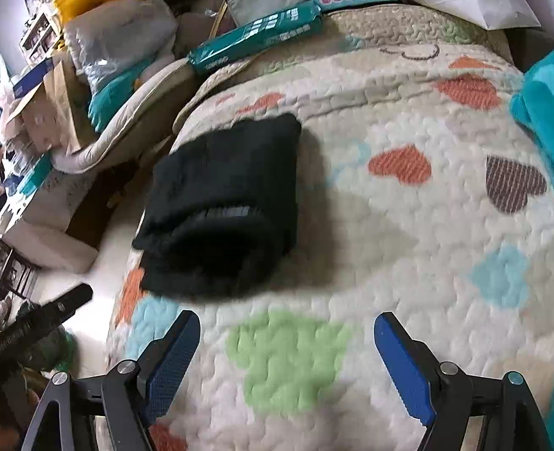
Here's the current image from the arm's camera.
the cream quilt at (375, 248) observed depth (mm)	192
